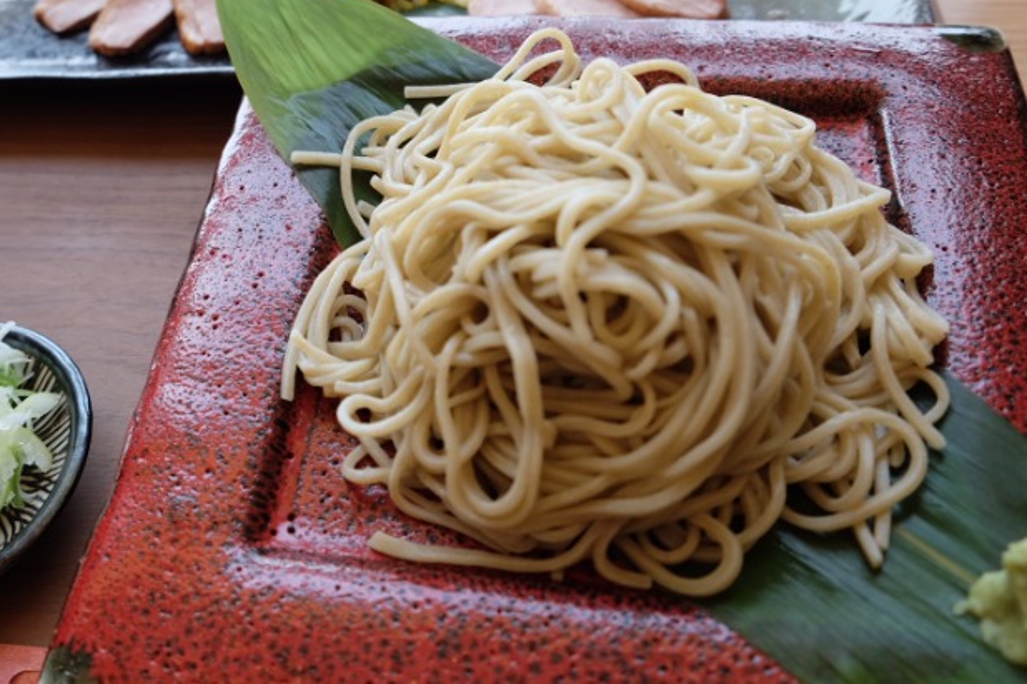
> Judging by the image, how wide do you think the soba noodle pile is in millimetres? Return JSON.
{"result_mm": 125}
